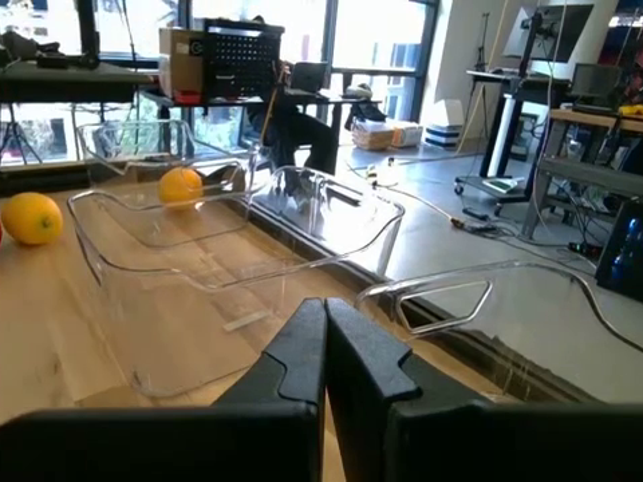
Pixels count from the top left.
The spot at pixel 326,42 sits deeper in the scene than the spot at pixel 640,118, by 2.4m.
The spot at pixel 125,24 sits 2.9m from the camera.
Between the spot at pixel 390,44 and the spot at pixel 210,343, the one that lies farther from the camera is the spot at pixel 390,44.
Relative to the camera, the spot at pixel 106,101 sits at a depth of 1.0m.
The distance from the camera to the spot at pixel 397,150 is 5.5m.
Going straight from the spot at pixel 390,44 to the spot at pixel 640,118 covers 3.5m.
